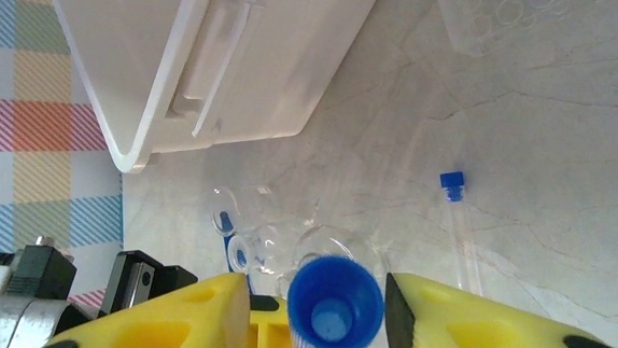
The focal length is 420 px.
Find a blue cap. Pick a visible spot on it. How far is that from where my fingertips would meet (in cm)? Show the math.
Where the fingertips would meet: pixel (317, 294), depth ≈ 9.3 cm
Blue cap: pixel (335, 306), depth ≈ 7.7 cm
Ahead = object depth - fingertip depth = 7.7 - 9.3 = -1.6 cm
Right of the fingertips ≈ 0.3 cm
Down from the fingertips ≈ -0.4 cm
Distance = sqrt(ahead^2 + right^2 + down^2) = sqrt((-1.6)^2 + 0.3^2 + (-0.4)^2) = 1.7 cm
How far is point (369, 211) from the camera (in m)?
0.359
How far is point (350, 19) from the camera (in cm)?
34.4
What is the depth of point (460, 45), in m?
0.301
